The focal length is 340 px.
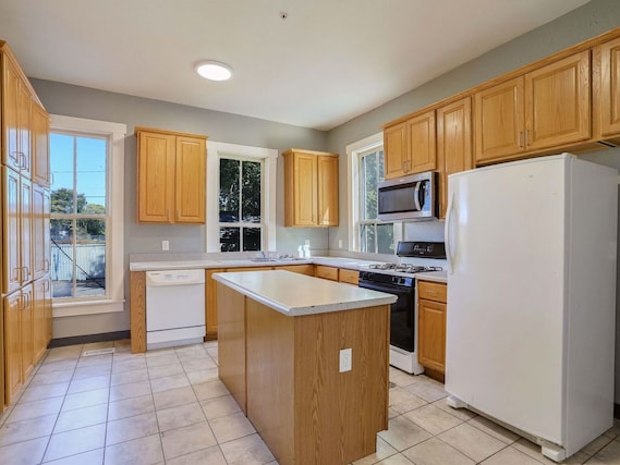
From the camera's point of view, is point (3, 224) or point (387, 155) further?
point (387, 155)

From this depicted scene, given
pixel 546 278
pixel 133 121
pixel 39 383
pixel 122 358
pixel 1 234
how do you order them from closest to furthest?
pixel 546 278 → pixel 1 234 → pixel 39 383 → pixel 122 358 → pixel 133 121

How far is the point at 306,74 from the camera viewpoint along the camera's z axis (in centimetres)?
346

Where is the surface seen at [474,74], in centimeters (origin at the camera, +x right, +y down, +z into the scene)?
(152, -145, 310)

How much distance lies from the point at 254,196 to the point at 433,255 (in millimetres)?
2622

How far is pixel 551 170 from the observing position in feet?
5.97

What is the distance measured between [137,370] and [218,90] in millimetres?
2951

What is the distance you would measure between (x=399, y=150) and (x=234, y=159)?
2304 mm

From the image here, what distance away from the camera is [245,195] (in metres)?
4.81

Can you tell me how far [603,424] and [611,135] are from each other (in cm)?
174

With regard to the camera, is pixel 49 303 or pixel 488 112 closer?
pixel 488 112

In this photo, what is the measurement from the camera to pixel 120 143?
397 cm

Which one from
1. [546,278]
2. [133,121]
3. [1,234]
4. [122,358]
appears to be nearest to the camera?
[546,278]

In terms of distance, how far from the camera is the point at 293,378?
5.28 ft

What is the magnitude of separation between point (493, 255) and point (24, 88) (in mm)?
3624

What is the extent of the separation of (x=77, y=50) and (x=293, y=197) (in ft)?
8.89

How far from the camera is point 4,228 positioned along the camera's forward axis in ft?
7.46

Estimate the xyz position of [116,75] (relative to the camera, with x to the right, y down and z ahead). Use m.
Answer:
(-1.95, -1.58, 3.51)

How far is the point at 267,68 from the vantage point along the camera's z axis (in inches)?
131

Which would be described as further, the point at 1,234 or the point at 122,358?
the point at 122,358

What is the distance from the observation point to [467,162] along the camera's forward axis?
9.18 feet

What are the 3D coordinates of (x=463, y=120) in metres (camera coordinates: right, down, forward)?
(1.29, -0.94, 2.83)

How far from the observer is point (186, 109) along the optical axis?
14.1ft
